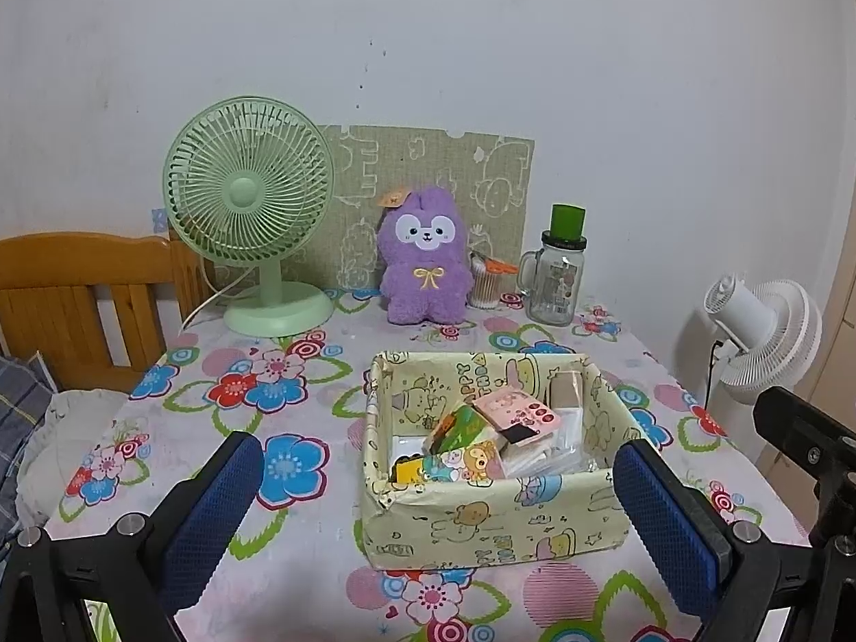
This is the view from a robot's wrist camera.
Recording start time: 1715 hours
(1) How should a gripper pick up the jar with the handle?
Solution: Grip it gently but firmly around the body and keep it upright, as it looks like glass and could break.
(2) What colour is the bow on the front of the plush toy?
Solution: Yellow
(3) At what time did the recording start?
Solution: The recording started at 1715 hours.
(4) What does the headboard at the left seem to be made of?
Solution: Wood
(5) I'm wondering whether the purple plush toy at (425, 264) is less wide than 70mm. Format: JSON
Solution: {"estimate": false}
